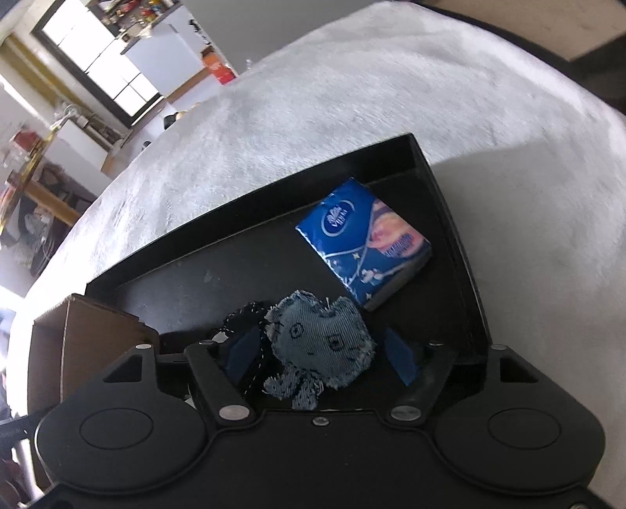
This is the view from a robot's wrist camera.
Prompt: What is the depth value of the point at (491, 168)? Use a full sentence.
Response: Seen from the camera, the point at (491, 168) lies at a depth of 15.6 cm.

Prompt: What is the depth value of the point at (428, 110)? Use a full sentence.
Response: Seen from the camera, the point at (428, 110) lies at a depth of 20.5 cm.

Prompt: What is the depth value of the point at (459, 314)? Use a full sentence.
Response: Seen from the camera, the point at (459, 314) lies at a depth of 13.2 cm.

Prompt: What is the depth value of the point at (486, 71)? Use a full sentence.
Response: Seen from the camera, the point at (486, 71) lies at a depth of 19.3 cm.

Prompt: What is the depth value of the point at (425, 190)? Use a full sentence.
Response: Seen from the camera, the point at (425, 190) lies at a depth of 16.8 cm.

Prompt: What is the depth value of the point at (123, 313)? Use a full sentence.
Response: Seen from the camera, the point at (123, 313) lies at a depth of 18.6 cm.

